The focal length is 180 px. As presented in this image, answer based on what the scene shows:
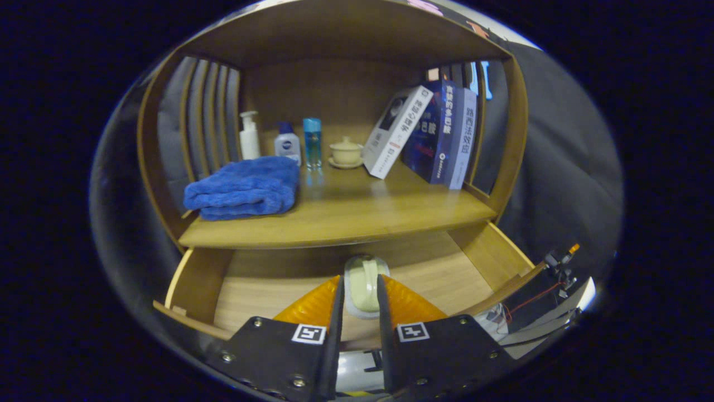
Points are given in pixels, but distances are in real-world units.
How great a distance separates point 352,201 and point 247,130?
0.322 metres

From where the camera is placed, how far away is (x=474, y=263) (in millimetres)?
306

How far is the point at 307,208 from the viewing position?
0.274 metres

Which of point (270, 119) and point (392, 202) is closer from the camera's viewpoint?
point (392, 202)

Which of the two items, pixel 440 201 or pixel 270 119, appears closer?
pixel 440 201

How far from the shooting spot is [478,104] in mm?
254

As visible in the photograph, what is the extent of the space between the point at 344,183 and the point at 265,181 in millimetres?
167

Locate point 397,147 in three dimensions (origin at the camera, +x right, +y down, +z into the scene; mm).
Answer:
(75, -144, 349)

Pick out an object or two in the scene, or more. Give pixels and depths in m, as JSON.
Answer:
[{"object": "small white bottle", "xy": [288, 144], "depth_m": 0.390}, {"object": "wooden drawer", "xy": [479, 248], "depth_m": 0.295}, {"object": "folded blue towel", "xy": [242, 187], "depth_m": 0.217}, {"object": "blue bottle", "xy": [312, 142], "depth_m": 0.389}, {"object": "countertop", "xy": [346, 215], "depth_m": 0.261}, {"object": "white pump bottle", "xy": [249, 135], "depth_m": 0.337}]

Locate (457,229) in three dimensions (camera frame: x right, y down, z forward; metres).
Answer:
(0.214, 0.054, 0.365)

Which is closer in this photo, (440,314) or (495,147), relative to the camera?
(440,314)

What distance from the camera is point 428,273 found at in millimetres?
304

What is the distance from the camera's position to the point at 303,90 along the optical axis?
369 millimetres

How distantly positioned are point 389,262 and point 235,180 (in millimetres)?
309

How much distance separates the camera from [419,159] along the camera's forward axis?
0.408m

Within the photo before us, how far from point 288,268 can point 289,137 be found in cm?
33.3

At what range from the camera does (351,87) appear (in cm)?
39.4

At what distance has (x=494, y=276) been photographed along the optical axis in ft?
0.815
